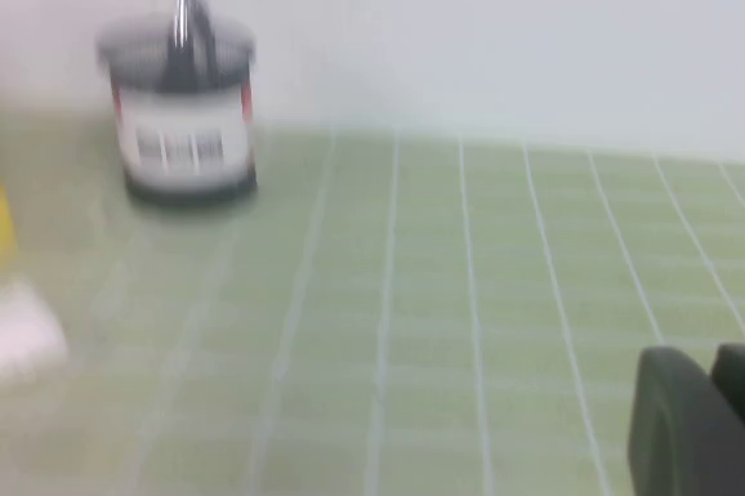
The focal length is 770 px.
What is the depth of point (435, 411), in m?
0.337
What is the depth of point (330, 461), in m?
0.308
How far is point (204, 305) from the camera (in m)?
0.377
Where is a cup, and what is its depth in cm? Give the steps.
Location: (182, 107)
Endpoints: (114, 99), (250, 70)
Span in the image = sqrt((250 - 114)**2 + (99 - 70)**2) = 139 px
Actual span ~ 8.0 cm
Distance from the camera = focal length * actual span / span in the image = 770 * 8.0 / 139 = 44.3 cm
